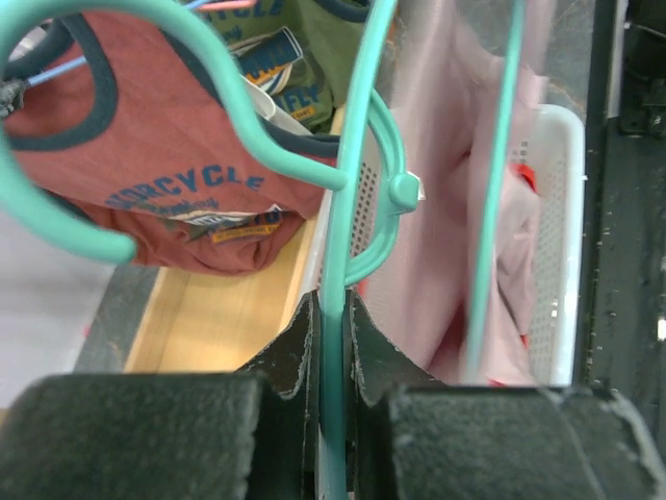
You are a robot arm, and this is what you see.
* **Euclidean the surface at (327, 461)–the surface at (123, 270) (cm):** 70
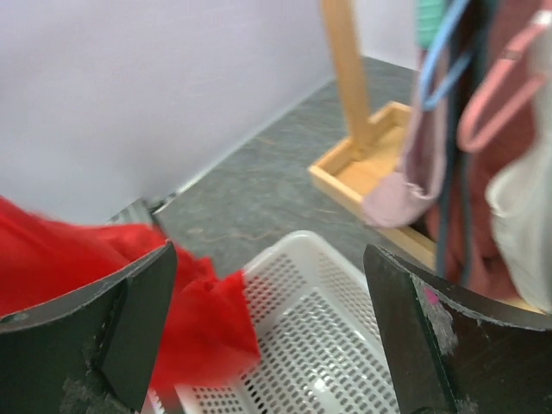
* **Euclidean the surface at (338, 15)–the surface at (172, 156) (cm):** 53
